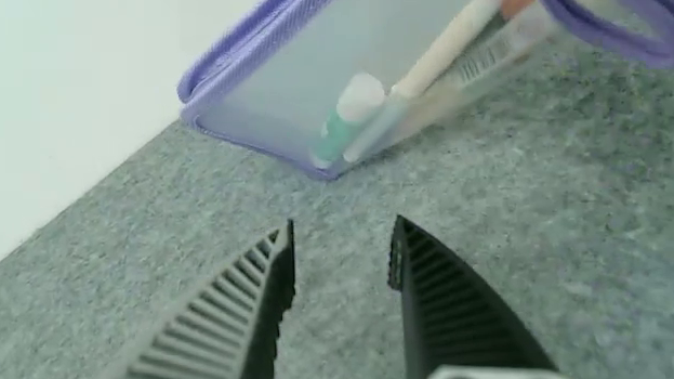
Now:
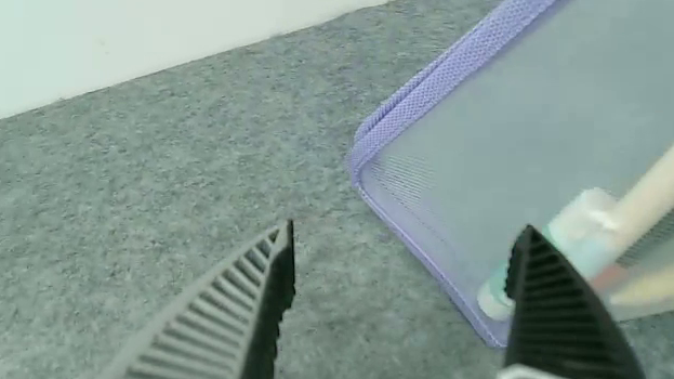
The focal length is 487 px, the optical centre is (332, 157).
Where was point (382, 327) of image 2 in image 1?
[391, 332]
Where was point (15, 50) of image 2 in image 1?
out of view
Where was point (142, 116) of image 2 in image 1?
[113, 214]
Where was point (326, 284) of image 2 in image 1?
[324, 309]
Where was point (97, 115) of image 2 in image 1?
[73, 230]
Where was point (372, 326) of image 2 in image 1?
[381, 335]
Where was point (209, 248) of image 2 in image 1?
hidden
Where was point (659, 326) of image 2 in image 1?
out of view
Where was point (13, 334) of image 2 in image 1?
out of view
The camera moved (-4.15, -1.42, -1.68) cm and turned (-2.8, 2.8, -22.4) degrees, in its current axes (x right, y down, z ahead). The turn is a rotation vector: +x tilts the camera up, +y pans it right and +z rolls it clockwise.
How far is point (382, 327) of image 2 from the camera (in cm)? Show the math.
Match in image 1: (391, 332)
Lens distortion: small
Without the rotation = (391, 332) rotated by (2.8, -2.8, 22.4) degrees = (302, 310)
Shift in x = 302 − 382 = -80 px
Pixels from centre = 302 − 332 = -30 px
Depth = (focal length × move right − pixels from centre × move ahead) ÷ shift = (487 × (-4.15) − (-30) × (-1.68)) ÷ (-80) = (-2021.05 − 50.4) ÷ (-80) = -2071.45 ÷ (-80) = 25.9 cm
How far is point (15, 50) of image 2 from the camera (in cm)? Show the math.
Match in image 1: out of view, so can't triangulate
Depth by eye ≈ 41.0 cm
